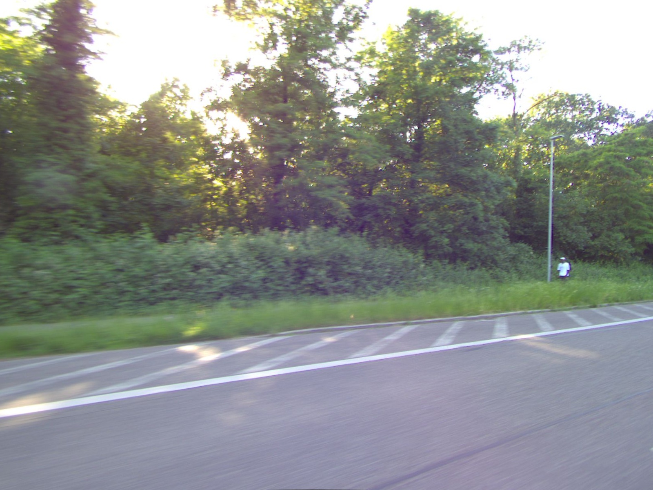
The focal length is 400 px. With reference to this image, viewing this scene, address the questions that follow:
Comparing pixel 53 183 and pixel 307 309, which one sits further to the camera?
pixel 53 183

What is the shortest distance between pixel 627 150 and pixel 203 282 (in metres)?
36.6

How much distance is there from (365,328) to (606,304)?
1260 cm

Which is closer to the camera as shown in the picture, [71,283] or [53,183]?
[71,283]

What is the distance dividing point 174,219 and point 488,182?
17283 millimetres

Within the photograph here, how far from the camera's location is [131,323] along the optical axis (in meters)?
8.12

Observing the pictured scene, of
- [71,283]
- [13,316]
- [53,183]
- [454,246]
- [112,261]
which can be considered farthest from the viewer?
[454,246]

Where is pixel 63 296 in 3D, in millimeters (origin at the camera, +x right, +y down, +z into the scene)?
(-6775, 1269, 10212)

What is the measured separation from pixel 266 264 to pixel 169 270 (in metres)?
3.65

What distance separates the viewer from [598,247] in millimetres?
30449

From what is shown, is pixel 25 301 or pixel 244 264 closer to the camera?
pixel 25 301

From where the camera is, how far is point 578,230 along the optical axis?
1244 inches

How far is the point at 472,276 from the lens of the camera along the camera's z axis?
2020cm

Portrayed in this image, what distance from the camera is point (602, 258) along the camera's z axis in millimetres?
31568

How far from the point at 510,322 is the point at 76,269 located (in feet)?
38.2

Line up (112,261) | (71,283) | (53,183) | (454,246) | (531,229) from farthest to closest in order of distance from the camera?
(531,229) → (454,246) → (53,183) → (112,261) → (71,283)

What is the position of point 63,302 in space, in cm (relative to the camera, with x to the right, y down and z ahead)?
(-677, 142, 1019)

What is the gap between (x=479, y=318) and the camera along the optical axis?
11.5 m

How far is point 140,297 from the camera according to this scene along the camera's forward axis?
11.3 meters

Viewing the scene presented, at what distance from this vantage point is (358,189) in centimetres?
2906

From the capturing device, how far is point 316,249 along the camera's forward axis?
14.9 meters

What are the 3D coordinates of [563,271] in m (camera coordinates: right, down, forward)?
(12.83, 1.38, 22.05)

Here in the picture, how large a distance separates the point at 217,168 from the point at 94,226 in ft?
28.1
